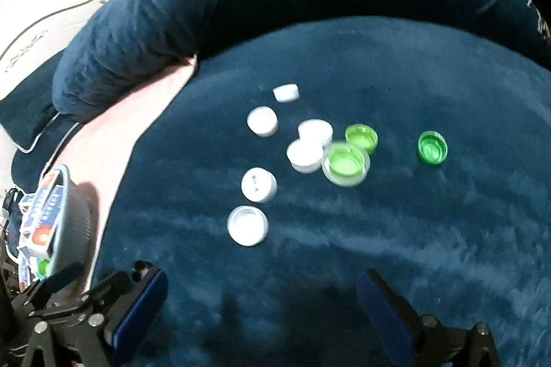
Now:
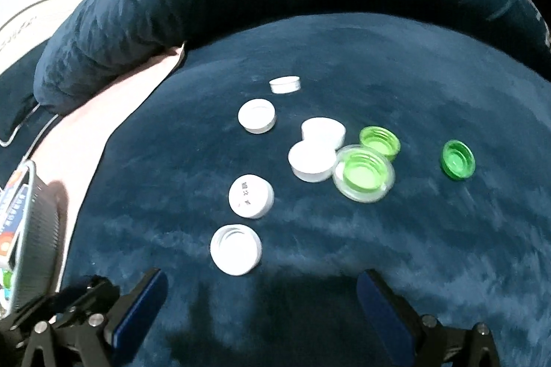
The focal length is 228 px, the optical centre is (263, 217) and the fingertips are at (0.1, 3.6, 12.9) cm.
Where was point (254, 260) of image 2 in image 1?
[262, 233]
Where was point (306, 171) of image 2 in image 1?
[301, 164]
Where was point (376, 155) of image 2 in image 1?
[357, 148]
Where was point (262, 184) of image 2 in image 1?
[267, 176]
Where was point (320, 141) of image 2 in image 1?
[312, 139]
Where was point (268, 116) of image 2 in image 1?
[272, 122]
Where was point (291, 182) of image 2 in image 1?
[290, 173]
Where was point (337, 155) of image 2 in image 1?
[325, 150]
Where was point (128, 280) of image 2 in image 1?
[159, 260]
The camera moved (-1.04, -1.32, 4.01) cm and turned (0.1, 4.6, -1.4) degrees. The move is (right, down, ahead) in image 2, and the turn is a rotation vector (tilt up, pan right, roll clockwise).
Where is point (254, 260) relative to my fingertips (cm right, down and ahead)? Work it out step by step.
Same point in image 1: (262, 233)
Lens distortion: small
Corrected for the turn = (262, 233) rotated by (-0.1, -4.6, 1.4) degrees = (243, 233)
Parallax in y = 233 - 260 = -27 px
Pixels from centre = 233 - 217 = 16 px
Depth = (focal length * move down - pixels from centre * move ahead) / parallax = (228 * (-1.32) - 16 * 4.01) / (-27) = (-300.96 - 64.16) / (-27) = -365.12 / (-27) = 13.5 cm
Right of the camera = (x - centre x) * depth / focal length = (254 - 263) * 13.5 / 228 = -0.5 cm
Down from the camera = (y - centre y) * depth / focal length = (260 - 217) * 13.5 / 228 = 2.5 cm
From the fingertips = (right, down, depth) - fingertips = (-0.5, 2.5, 13.5) - (0.1, 3.6, 12.9) = (-0.6, -1.1, 0.6) cm
Between the fingers? maybe
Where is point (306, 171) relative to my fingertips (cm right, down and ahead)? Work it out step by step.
Same point in image 1: (301, 164)
Lens distortion: small
Corrected for the turn = (301, 164) rotated by (-0.1, -4.6, 1.4) degrees = (284, 166)
Parallax in x = 284 - 306 = -22 px
Pixels from centre = 284 - 263 = 21 px
Depth = (focal length * move right - pixels from centre * move ahead) / parallax = (228 * (-1.04) - 21 * 4.01) / (-22) = (-237.12 - 84.21) / (-22) = -321.33 / (-22) = 14.6 cm
Right of the camera ~ 2.8 cm
Down from the camera ~ -3.1 cm
From the fingertips = (right, down, depth) - fingertips = (2.8, -3.1, 14.6) - (0.1, 3.6, 12.9) = (2.7, -6.7, 1.7) cm
Between the fingers? no
